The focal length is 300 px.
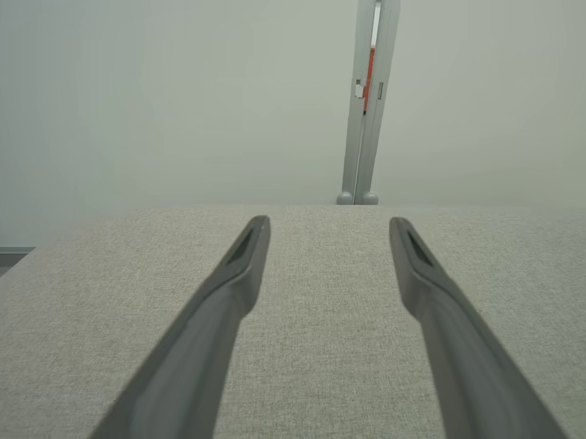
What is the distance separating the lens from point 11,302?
0.933 feet

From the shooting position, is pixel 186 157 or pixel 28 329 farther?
pixel 186 157

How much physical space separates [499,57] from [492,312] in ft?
1.919

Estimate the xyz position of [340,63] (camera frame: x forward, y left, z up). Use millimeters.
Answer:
(585, -97, 316)

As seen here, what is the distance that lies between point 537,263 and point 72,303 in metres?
0.460

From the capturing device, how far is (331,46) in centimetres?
56.9

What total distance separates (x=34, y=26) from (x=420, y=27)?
2.396 feet

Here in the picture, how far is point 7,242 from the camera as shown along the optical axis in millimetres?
817

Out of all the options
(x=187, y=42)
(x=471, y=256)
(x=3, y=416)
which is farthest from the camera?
(x=187, y=42)

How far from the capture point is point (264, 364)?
0.708 feet

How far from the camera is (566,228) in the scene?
37.2 cm

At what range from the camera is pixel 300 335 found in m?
0.234

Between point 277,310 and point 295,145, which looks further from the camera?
point 295,145

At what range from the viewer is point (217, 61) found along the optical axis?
0.588 metres

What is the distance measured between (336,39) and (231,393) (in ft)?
1.978

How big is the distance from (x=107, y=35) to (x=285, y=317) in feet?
2.076

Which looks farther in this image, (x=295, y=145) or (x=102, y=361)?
(x=295, y=145)

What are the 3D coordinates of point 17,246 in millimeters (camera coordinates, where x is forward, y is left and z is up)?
(823, 724, -70)

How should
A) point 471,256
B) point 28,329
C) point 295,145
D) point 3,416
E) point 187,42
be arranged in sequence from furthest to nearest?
point 295,145 > point 187,42 > point 471,256 > point 28,329 > point 3,416

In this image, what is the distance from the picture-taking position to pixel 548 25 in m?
0.527

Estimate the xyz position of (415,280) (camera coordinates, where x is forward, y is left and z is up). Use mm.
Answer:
(78, -33, -16)

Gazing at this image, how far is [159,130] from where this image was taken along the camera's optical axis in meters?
0.662

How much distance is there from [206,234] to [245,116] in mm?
372
